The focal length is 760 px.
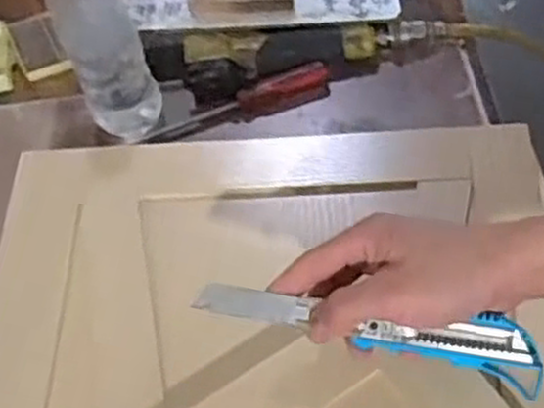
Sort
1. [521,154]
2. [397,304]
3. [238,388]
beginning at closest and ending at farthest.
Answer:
[397,304] < [238,388] < [521,154]

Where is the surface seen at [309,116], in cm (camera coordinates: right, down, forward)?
(3.7, -8.1, 72.2)

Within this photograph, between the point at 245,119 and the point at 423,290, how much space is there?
0.35m

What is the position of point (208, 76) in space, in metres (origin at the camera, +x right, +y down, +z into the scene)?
(-0.052, -0.114, 0.721)

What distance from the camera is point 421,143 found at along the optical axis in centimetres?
58.5

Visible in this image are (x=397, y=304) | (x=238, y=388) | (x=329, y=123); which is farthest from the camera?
(x=329, y=123)

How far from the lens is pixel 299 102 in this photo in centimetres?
72.6

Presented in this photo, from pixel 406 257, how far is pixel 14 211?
0.34 metres

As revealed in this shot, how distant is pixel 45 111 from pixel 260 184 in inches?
10.65

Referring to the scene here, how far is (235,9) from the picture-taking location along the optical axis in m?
0.72

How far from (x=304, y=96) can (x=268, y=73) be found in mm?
39

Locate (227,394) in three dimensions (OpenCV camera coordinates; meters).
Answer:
(-0.025, 0.118, 0.486)

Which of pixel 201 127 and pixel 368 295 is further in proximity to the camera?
pixel 201 127

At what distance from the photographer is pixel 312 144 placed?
1.960ft

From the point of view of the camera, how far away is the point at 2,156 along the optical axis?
0.74m

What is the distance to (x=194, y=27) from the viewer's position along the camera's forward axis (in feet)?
2.40

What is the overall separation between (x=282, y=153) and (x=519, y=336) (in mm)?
246

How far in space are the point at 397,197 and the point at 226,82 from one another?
23.1 cm

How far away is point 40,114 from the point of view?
0.76 m

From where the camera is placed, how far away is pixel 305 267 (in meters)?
0.45

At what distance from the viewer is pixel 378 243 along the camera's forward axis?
429 mm

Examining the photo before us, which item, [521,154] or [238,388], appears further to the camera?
[521,154]
